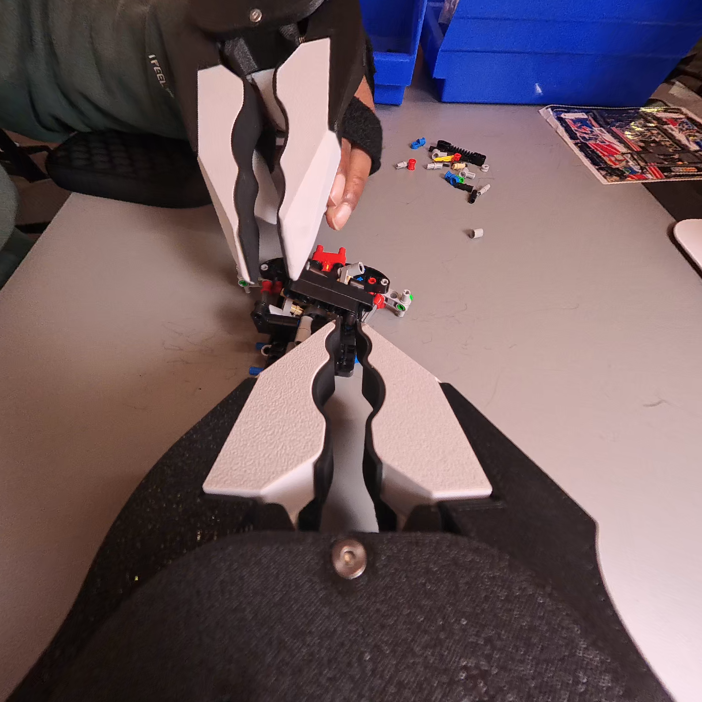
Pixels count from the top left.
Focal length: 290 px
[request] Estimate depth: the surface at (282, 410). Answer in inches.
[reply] 3.3
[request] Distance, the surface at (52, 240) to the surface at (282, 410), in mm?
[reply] 297
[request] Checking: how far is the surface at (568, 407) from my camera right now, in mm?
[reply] 178
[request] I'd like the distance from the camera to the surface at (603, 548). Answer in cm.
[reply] 14.2
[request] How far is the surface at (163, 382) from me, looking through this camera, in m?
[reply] 0.181
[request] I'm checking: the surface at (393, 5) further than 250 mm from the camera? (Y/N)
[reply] Y.
